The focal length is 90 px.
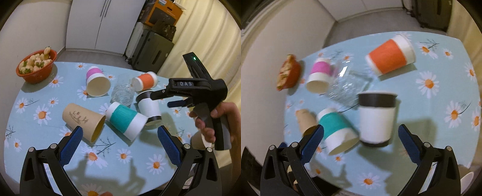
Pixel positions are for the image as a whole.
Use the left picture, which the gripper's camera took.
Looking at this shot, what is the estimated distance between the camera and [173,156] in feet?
0.211

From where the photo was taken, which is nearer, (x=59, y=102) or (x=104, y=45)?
(x=59, y=102)

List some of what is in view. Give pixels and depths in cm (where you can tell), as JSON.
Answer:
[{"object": "daisy tablecloth", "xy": [45, 93], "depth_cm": 22.9}, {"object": "orange-banded cup", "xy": [145, 81], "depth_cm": 33.4}, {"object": "clear glass", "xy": [122, 94]}, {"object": "white fridge", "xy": [105, 24], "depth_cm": 98.8}, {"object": "teal-banded cup", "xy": [125, 121], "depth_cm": 20.1}, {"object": "pink-banded cup", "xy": [97, 83], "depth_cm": 25.3}]

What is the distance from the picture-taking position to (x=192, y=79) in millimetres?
121

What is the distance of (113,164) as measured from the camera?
0.182 metres

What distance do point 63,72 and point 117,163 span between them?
0.367 metres

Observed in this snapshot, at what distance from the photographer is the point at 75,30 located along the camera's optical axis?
3.139ft

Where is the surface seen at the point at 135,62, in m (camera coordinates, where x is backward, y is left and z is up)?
(-1.205, -0.202, 0.541)

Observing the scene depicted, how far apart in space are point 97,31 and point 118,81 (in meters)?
1.289

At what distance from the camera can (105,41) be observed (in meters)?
1.224

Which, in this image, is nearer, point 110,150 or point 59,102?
point 110,150

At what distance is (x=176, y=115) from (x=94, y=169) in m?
0.371

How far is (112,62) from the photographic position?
1279mm

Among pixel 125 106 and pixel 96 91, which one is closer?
pixel 125 106

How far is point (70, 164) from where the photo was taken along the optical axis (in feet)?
0.491

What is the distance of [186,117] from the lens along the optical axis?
36.9 centimetres

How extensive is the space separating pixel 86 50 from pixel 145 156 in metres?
1.580

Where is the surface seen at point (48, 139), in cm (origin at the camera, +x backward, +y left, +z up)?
(-16.1, 17.6, -9.5)
